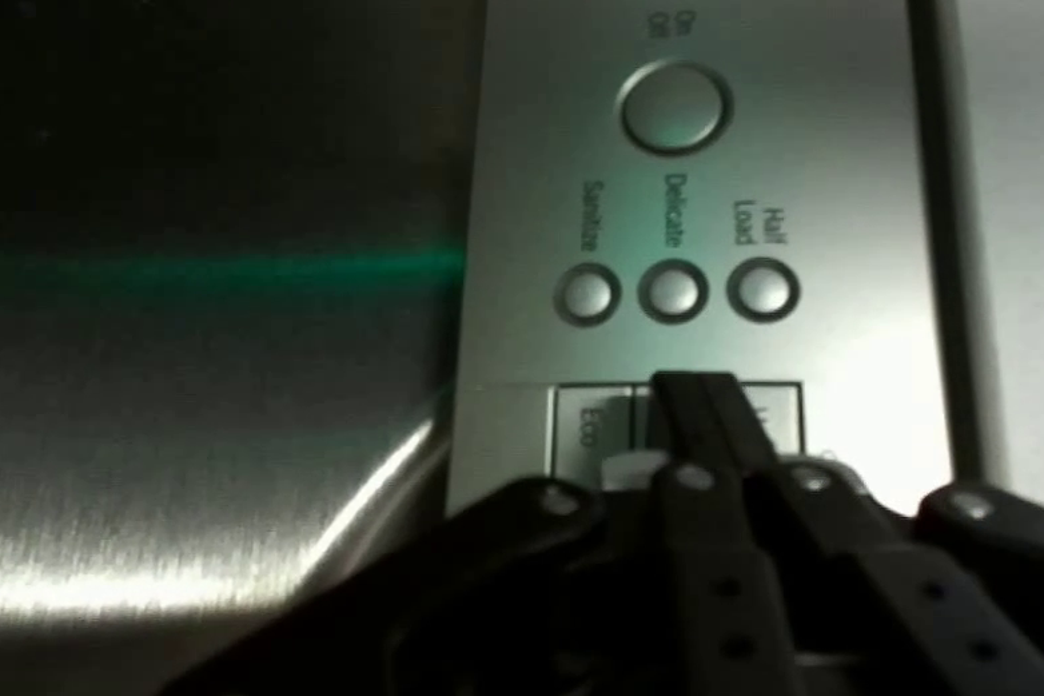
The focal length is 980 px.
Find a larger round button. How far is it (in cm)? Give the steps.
Pixel: (674, 99)
Edge pixels: (622, 108), (725, 108)
Apparent size = 725 - 622 = 103 px
Real size ≈ 2.1 cm
Distance = focal length × real size / apparent size = 980 × 2.1 / 103 = 20.0 cm
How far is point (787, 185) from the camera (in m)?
0.193
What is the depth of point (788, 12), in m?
0.207
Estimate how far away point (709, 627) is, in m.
0.090
